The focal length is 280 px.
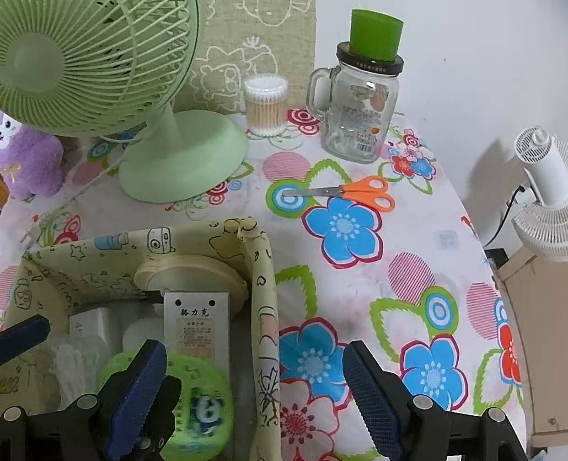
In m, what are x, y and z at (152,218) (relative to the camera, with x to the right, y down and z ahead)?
(-0.145, -0.017, 0.289)

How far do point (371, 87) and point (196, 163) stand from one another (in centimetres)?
21.2

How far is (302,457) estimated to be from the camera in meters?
0.164

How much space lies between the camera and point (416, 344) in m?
0.218

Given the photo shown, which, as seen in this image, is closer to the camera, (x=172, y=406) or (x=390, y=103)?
(x=172, y=406)

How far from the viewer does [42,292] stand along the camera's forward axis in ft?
0.529

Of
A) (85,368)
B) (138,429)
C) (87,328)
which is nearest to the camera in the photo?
(138,429)

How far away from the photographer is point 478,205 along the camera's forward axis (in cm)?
71.2

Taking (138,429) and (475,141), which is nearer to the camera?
(138,429)

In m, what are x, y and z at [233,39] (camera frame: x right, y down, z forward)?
(-0.058, -0.264, 0.316)

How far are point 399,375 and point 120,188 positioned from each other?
1.230 feet

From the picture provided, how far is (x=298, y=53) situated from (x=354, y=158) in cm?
17.6

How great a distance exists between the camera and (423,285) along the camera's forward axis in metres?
0.252

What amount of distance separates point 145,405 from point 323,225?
23.8 centimetres

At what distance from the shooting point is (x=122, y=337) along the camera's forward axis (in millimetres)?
203

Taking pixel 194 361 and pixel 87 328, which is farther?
pixel 87 328

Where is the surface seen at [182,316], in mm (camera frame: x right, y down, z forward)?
(-63, 53, 161)

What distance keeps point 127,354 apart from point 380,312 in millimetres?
208

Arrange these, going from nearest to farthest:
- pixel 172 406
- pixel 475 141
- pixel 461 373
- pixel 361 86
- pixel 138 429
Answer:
pixel 138 429 < pixel 172 406 < pixel 461 373 < pixel 361 86 < pixel 475 141

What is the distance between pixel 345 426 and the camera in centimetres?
17.9

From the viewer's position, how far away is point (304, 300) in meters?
0.240

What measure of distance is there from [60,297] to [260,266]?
186 mm

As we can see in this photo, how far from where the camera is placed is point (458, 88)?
1.322ft
